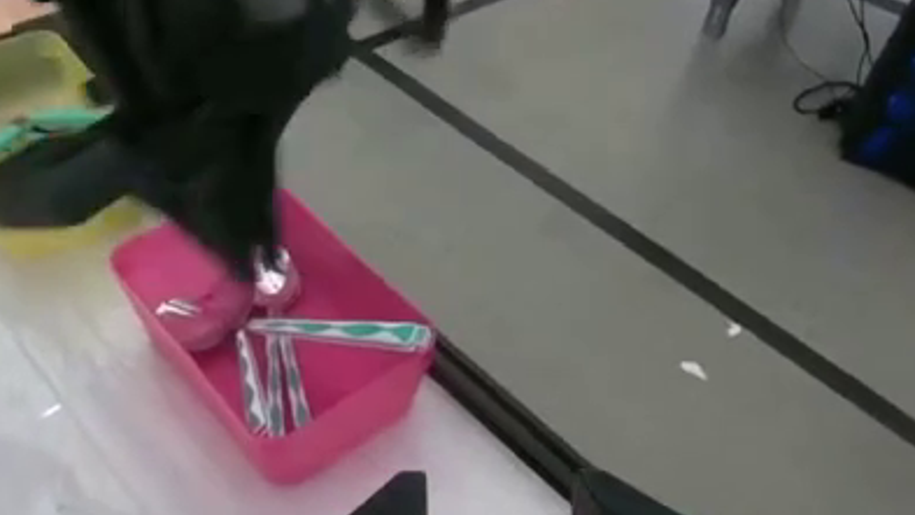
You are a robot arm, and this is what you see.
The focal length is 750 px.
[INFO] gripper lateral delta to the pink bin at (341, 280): left by 68 millimeters
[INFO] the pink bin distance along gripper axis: 402 millimeters
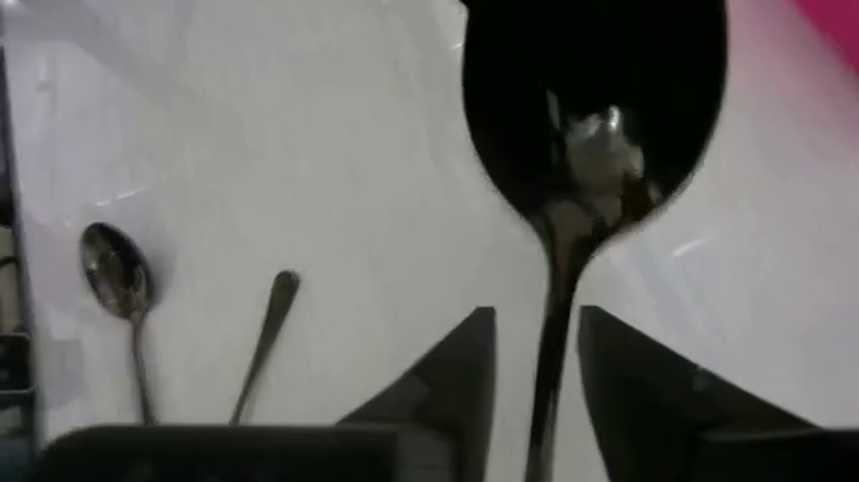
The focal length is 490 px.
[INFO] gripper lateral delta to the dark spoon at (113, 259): left by 261 millimeters
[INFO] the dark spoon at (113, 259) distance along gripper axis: 203 millimeters
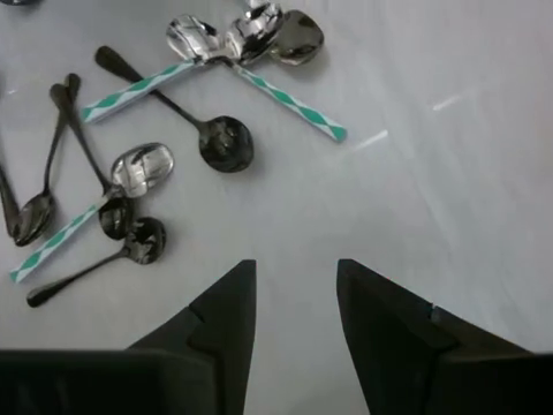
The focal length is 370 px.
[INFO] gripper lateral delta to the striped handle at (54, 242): left by 204 millimeters
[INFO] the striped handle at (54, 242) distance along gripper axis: 219 millimeters
